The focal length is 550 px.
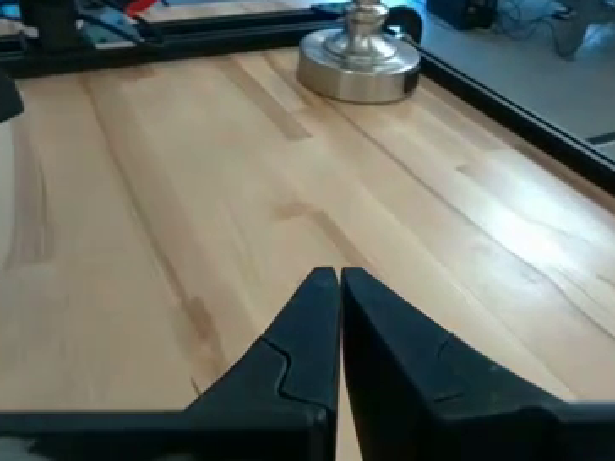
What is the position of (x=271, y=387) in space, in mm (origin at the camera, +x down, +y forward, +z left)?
(18, 63, 4)

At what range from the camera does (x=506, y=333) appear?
31.9 cm

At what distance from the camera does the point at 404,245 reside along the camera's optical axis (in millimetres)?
374

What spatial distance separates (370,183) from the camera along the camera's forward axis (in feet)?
1.41

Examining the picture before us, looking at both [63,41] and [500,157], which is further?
[63,41]

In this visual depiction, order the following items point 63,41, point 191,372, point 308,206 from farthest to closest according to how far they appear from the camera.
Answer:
point 63,41
point 308,206
point 191,372

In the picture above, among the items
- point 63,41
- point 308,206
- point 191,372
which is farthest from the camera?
point 63,41

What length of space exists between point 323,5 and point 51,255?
0.51 meters

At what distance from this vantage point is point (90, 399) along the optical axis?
26.4 centimetres

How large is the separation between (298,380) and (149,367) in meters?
0.24

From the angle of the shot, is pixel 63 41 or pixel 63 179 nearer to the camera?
pixel 63 179

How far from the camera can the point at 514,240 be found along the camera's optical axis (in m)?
0.39

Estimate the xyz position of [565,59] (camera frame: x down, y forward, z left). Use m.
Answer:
(-0.958, 3.041, -1.442)

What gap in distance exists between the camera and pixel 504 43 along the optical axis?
319.5 centimetres

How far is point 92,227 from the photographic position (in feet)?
1.19

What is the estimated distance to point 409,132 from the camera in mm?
498

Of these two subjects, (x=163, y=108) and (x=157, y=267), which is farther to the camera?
(x=163, y=108)

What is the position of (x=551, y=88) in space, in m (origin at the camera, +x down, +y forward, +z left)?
(-0.708, 2.710, -1.213)

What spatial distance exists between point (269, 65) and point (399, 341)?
56.2cm

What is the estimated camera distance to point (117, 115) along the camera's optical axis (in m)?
0.48

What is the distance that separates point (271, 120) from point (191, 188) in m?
0.12

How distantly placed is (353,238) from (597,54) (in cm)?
338.9
